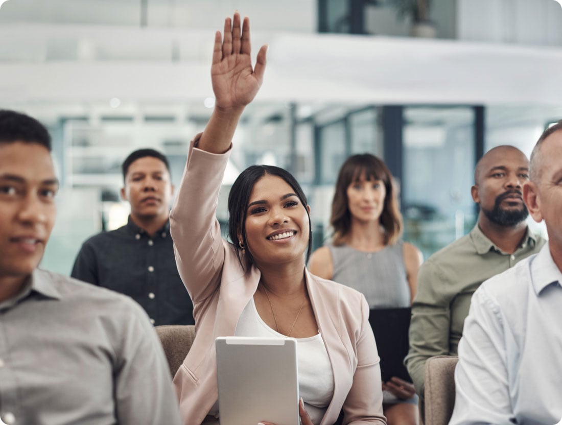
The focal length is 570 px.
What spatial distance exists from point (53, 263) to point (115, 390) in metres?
4.51

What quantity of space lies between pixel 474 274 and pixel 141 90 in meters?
4.28

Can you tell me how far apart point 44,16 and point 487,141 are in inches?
195

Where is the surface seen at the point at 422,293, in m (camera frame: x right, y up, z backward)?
(0.56, -0.32, -2.25)

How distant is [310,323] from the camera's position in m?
1.78

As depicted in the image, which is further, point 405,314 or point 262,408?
point 405,314

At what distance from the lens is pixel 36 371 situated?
41.4 inches

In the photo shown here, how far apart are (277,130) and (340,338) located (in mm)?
4652

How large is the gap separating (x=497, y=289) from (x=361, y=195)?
165 centimetres

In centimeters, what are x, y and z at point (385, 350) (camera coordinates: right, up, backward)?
(46, -60, -248)

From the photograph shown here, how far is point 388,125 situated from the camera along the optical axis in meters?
6.40

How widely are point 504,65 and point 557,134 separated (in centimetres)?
519

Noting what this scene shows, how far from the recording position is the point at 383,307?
109 inches

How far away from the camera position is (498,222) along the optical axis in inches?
87.0

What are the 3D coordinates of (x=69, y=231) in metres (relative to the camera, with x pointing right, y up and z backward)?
(-2.08, -0.18, -5.58)

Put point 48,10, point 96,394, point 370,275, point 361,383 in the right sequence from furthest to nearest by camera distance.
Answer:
point 48,10
point 370,275
point 361,383
point 96,394

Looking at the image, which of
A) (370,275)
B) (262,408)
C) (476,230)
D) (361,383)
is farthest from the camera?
(370,275)

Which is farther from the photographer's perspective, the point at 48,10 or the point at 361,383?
the point at 48,10

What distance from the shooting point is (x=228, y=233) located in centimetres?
190

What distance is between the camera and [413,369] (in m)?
2.13

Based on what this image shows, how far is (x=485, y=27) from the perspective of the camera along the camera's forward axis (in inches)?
262

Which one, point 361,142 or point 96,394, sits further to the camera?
point 361,142

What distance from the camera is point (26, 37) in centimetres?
539
